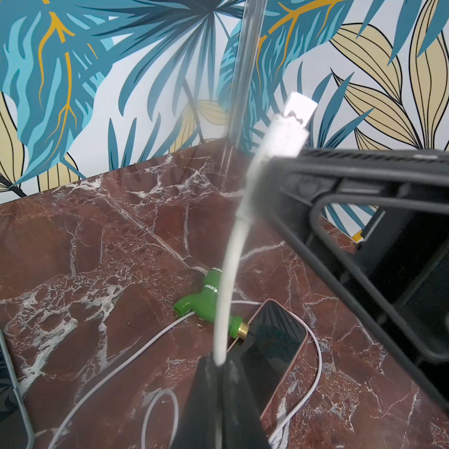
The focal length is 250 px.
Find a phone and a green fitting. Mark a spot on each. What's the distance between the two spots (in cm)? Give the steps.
Phone: at (267, 353), depth ~ 34.0 cm
Green fitting: at (199, 303), depth ~ 35.7 cm
Gap across the image ~ 10.9 cm
Depth gap = 35.7 - 34.0 = 1.7 cm
Straight-line distance = sqrt(gap across the image**2 + depth gap**2) = sqrt(10.9**2 + 1.7**2) = 11.0 cm
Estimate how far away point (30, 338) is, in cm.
31.6
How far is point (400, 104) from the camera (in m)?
0.434
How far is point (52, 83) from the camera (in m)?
0.415
